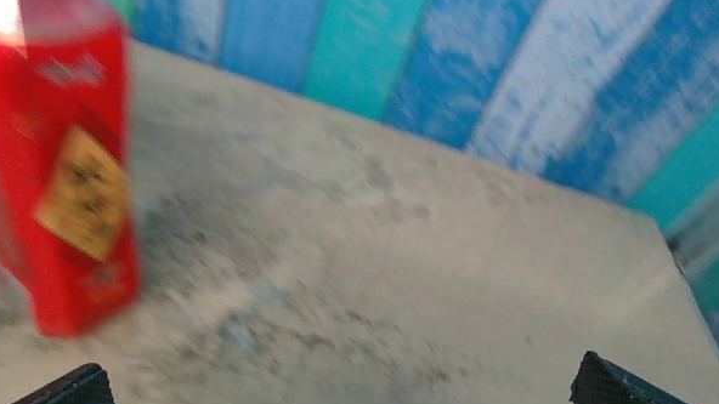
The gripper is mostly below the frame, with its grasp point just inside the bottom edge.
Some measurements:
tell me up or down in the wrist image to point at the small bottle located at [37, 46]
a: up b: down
a
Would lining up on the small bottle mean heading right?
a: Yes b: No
b
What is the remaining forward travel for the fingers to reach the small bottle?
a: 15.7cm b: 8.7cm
b
